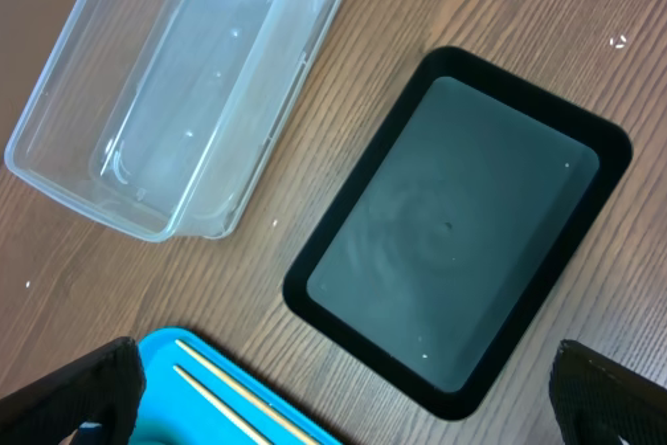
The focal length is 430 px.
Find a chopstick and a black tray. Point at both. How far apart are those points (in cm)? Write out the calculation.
Chopstick: at (232, 416), depth ~ 39.9 cm
Black tray: at (463, 191), depth ~ 38.8 cm
Difference in the image plane ~ 29.9 cm
Depth difference = 39.9 - 38.8 = 1.1 cm
Straight-line distance = sqrt(difference in the image plane**2 + depth difference**2) = sqrt(29.9**2 + 1.1**2) = 29.9 cm
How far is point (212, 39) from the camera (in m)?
0.463
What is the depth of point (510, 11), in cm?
40.5
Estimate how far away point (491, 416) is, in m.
0.360
